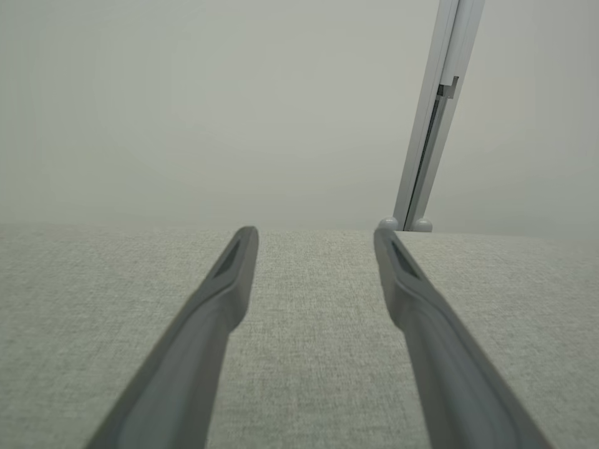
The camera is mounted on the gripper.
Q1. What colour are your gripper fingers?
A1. Grey

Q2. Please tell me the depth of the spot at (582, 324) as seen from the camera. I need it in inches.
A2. About 6.9 inches

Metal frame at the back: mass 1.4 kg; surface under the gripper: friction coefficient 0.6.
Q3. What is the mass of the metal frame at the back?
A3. The metal frame at the back has a mass of 1.4 kg.

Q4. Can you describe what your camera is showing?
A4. Two grey gripper fingers reach over an empty, pale, fabric-like surface, with a plain pale background and a slanted metal frame standing at the upper right.

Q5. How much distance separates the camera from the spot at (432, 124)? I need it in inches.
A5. About 21.2 inches

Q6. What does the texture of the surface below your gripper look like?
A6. It has a fine, mottled texture that looks like woven fabric.

